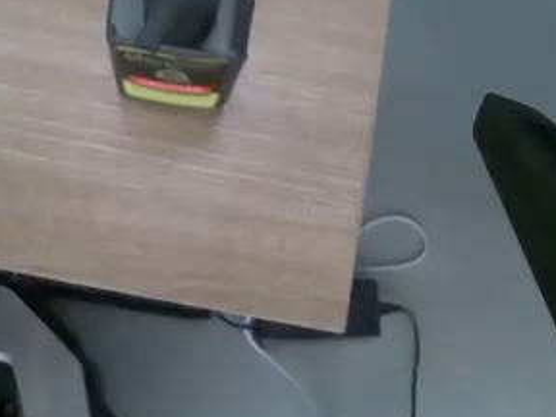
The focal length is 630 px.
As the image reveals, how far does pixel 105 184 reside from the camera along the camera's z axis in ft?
1.149

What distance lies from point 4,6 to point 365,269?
0.859 m

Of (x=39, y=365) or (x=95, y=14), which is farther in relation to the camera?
(x=39, y=365)

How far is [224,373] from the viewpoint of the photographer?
1.050m

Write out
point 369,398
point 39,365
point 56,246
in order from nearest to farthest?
1. point 56,246
2. point 39,365
3. point 369,398

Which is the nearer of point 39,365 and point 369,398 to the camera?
point 39,365

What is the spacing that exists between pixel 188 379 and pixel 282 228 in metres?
0.732

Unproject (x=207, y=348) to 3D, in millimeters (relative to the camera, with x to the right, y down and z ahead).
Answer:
(-117, 226, 1048)

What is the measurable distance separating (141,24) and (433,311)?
3.212 feet

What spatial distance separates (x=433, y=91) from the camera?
1197 millimetres

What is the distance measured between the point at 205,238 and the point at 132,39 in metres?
0.138

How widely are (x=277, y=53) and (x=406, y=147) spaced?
2.731 feet

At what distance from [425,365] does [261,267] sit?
0.836 m

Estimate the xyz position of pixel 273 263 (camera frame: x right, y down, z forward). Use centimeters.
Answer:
(-0.4, 3.1, 36.8)

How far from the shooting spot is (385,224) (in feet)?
3.793

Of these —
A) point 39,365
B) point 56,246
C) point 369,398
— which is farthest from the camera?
point 369,398

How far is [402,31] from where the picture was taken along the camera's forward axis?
1193mm

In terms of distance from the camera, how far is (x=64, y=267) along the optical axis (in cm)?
34.4

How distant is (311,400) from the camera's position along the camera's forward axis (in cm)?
107.4

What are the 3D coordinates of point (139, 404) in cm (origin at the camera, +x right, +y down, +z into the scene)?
(-22.2, 31.2, 101.8)

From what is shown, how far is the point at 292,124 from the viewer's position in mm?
375

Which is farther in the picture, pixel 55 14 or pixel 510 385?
pixel 510 385

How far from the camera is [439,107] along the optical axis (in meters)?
1.196
